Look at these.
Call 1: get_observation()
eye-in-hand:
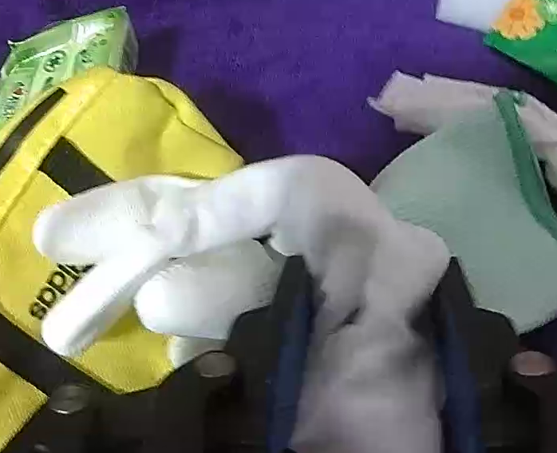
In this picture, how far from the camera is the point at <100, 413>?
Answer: Looks like 7.8 cm.
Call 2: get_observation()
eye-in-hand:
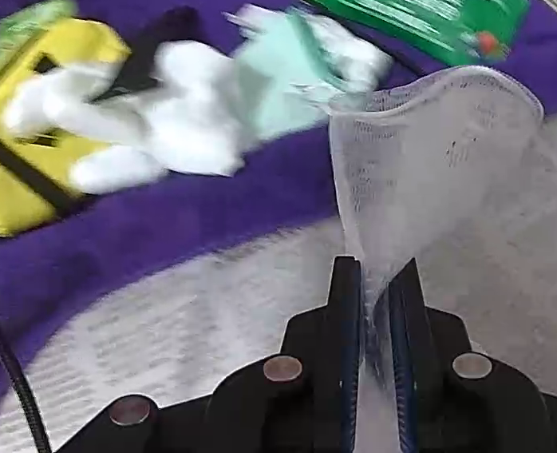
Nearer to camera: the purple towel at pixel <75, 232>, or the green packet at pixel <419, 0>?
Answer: The purple towel, I think.
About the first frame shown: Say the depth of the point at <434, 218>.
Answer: The camera is 12.8 cm from the point at <434, 218>.
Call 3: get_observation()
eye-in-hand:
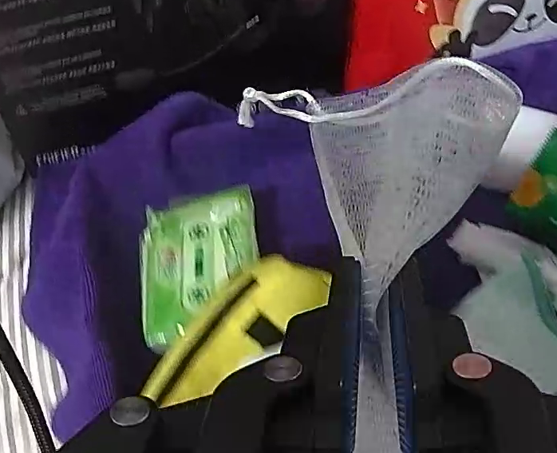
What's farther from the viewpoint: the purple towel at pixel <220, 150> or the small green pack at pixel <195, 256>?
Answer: Farther: the purple towel
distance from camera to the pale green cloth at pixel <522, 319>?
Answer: Maybe 20.6 cm.
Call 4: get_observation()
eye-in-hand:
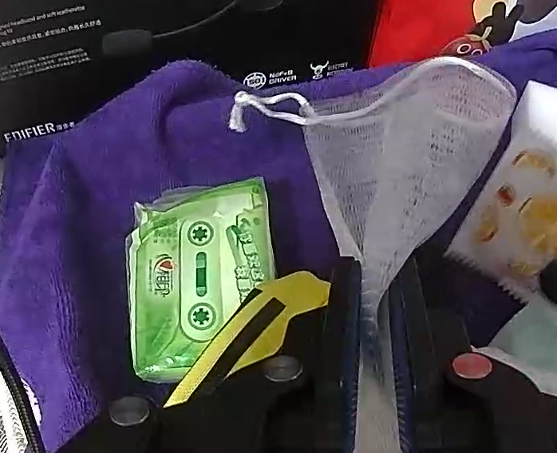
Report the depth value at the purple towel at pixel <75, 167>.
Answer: 19.0 cm or so.
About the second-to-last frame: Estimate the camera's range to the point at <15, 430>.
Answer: I'd estimate 20.4 cm.
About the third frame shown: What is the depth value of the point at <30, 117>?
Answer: I'd say 24.5 cm.
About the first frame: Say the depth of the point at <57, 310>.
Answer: Somewhere near 10.3 cm.
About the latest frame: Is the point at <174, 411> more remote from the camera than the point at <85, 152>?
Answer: No.
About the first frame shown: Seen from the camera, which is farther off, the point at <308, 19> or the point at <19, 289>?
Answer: I'd go with the point at <308, 19>.
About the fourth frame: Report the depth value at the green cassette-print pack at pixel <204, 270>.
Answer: 17.3 cm.
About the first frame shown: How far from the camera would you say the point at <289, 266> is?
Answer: Approximately 10.6 cm.
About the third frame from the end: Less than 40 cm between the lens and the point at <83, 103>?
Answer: Yes.
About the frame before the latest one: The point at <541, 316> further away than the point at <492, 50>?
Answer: No.
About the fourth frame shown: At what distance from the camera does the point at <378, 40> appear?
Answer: Close to 23.5 cm.
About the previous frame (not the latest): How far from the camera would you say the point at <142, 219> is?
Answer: Depth: 24.2 cm.
